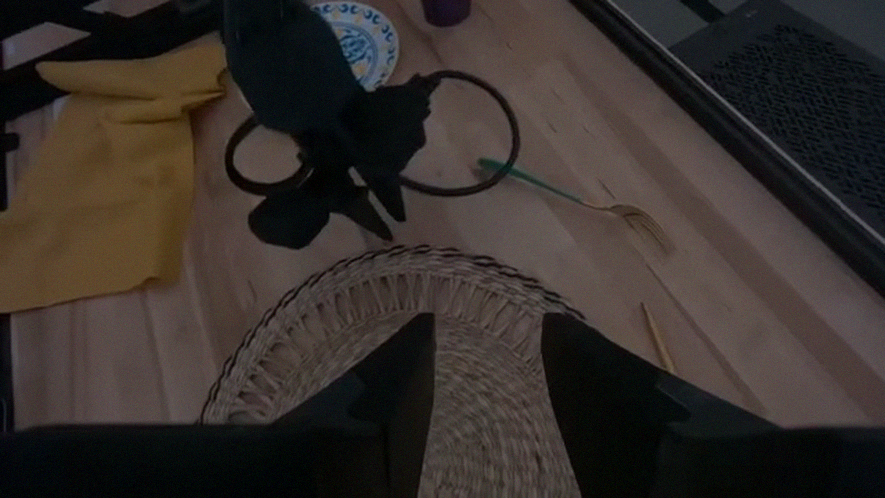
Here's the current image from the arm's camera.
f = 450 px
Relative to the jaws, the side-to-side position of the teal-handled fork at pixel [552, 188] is 95 mm to the right.
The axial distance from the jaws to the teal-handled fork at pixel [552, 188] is 341 mm.
